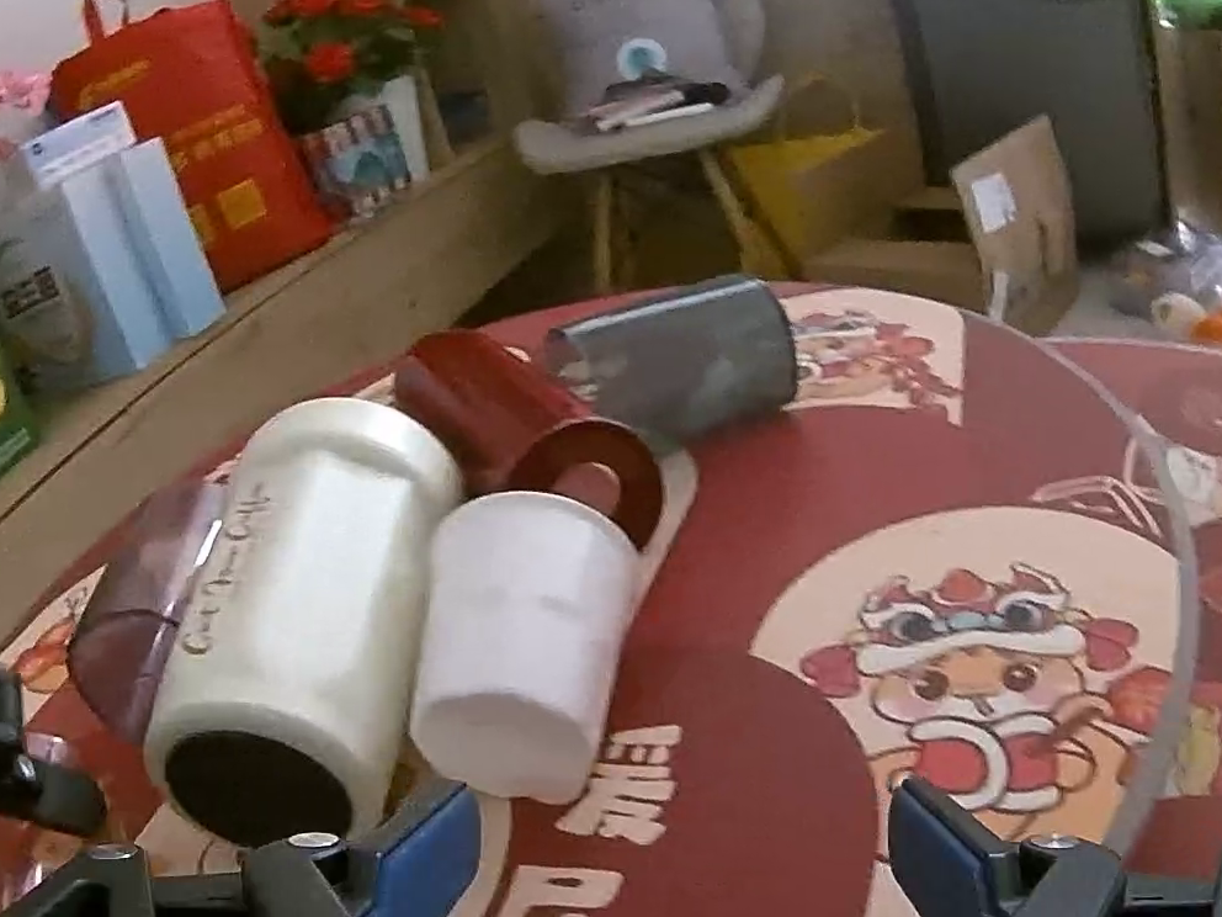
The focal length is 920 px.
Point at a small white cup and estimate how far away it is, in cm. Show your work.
Location: (530, 609)
Endpoints: (505, 795), (544, 493)
Apparent span = sqrt((544 - 505)^2 + (795 - 493)^2) = 305 px
Real span: about 8.3 cm
Distance from the camera = focal length * real span / apparent span = 920 * 8.3 / 305 = 25.0 cm
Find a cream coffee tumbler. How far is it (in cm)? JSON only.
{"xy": [283, 693], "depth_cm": 20.8}
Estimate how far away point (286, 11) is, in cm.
117.1
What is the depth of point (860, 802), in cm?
21.9
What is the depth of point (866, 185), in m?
1.409
